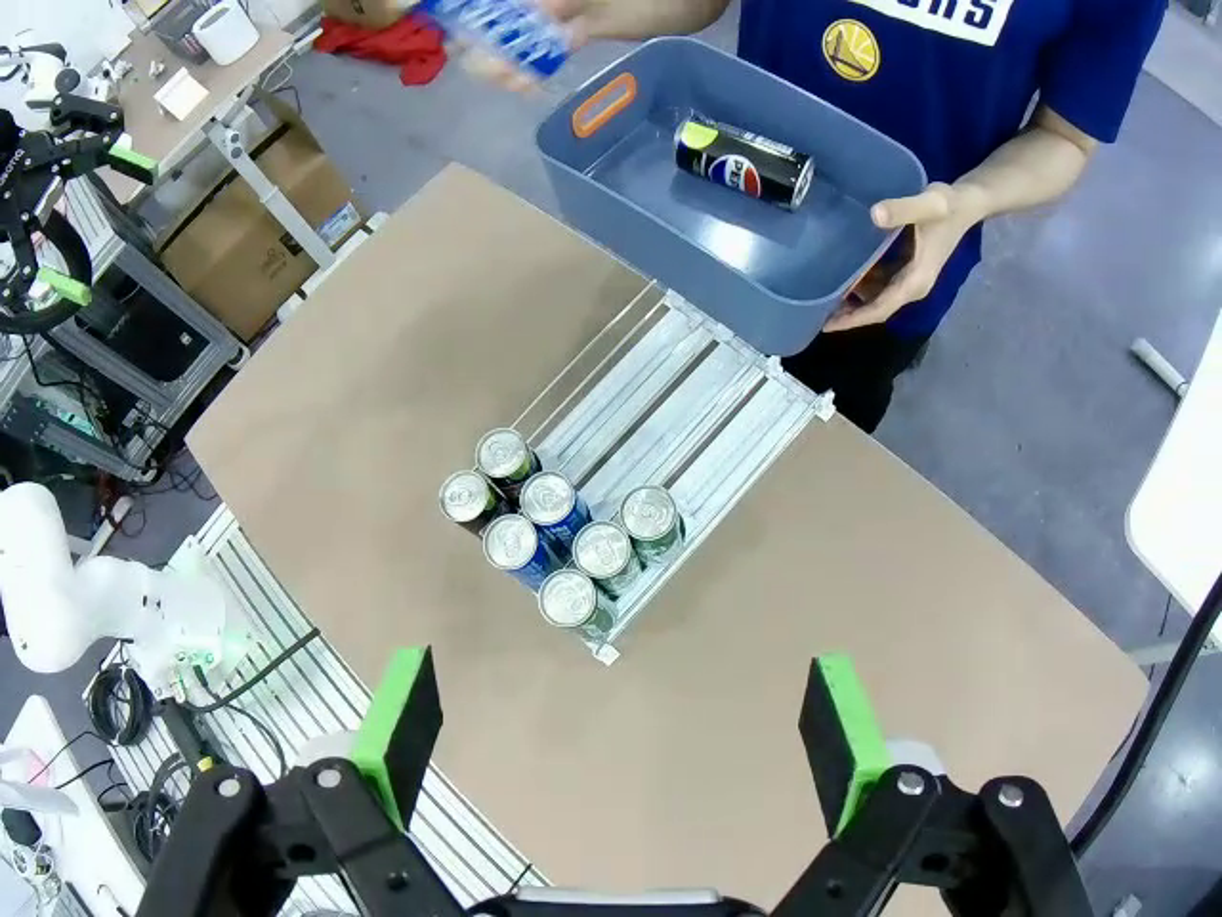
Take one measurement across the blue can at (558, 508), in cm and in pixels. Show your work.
True span ≈ 4.7 cm
Edges: (539, 527), (576, 491)
Span in pixels = √((576 − 539)² + (527 − 491)²) = 52 px
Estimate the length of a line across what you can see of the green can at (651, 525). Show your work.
True span ≈ 4.7 cm
Edges: (630, 536), (678, 512)
Span in pixels = √((678 − 630)² + (536 − 512)²) = 54 px
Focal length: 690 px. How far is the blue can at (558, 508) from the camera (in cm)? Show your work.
Depth = focal length × true span / span in pixels = 690 × 4.7 / 52 = 62.4 cm
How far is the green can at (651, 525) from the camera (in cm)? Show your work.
Depth = focal length × true span / span in pixels = 690 × 4.7 / 54 = 60.1 cm
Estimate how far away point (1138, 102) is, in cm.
185.6
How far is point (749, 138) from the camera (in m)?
0.537
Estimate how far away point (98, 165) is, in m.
0.324
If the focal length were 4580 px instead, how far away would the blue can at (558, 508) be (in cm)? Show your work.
Depth = focal length × true span / span in pixels = 4580 × 4.7 / 52 = 414.0 cm
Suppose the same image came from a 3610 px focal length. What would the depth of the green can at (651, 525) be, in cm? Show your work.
Depth = focal length × true span / span in pixels = 3610 × 4.7 / 54 = 314.2 cm
